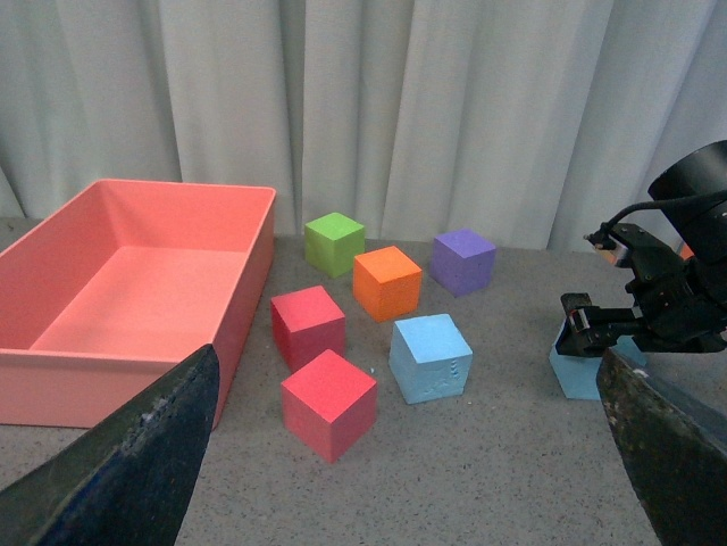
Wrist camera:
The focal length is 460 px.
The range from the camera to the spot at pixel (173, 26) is 56.2 centimetres.
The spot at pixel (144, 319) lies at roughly 53.0 centimetres from the camera.
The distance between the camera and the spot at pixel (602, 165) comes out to 65.0 centimetres.
